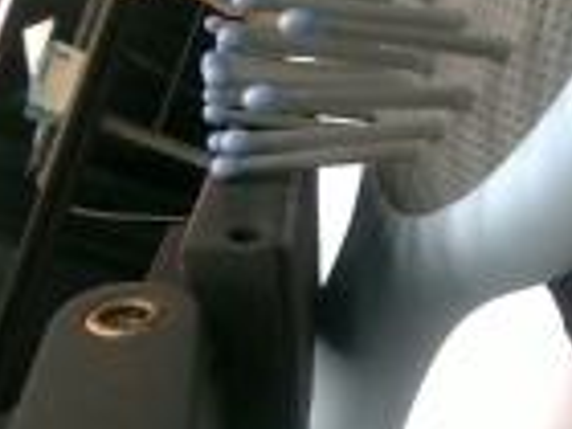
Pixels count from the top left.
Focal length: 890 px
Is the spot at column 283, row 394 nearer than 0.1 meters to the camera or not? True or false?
True.
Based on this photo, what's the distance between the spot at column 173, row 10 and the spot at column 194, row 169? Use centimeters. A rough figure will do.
Best guess: 31 centimeters.
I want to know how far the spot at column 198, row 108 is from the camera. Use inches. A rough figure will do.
I'd estimate 69 inches.
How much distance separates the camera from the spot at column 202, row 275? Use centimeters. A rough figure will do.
Roughly 8 centimeters.
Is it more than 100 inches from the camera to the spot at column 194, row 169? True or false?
False.
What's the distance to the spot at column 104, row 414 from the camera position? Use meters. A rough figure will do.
Depth: 0.06 meters.
